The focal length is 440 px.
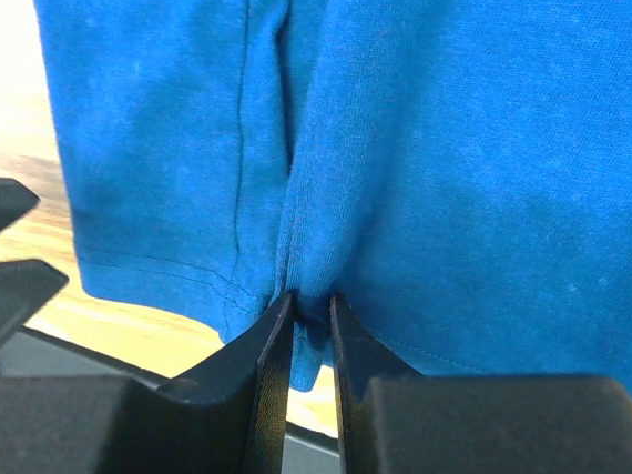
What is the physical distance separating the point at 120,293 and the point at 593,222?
0.563ft

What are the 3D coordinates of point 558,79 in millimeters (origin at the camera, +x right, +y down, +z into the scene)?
(56, -36, 98)

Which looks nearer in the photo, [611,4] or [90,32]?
[611,4]

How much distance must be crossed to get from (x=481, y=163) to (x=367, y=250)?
0.042 metres

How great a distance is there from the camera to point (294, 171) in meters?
0.128

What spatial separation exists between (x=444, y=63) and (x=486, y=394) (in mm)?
92

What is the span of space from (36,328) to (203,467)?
0.245m

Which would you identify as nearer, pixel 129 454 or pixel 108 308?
pixel 129 454

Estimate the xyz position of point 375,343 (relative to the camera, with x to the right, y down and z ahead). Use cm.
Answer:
(1.4, 2.4, 9.9)

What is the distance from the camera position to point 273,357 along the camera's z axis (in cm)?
10.7

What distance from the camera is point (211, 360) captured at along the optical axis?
0.091m

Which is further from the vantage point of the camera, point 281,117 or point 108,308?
point 108,308

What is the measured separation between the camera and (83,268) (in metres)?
0.184

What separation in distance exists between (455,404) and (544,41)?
9.4 centimetres

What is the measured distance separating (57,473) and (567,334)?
0.130 m

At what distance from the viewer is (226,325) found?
0.539 feet

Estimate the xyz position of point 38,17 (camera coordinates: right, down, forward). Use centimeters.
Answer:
(-8.8, -7.0, 14.1)

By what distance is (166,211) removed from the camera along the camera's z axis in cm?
15.7

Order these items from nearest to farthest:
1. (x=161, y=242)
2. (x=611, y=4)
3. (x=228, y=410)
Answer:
(x=228, y=410) → (x=611, y=4) → (x=161, y=242)

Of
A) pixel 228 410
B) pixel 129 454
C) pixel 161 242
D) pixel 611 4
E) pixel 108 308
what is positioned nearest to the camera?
pixel 129 454

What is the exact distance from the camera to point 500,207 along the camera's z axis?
0.376 feet

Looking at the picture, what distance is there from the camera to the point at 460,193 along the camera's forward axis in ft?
0.384

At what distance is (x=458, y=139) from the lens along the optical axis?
111 millimetres
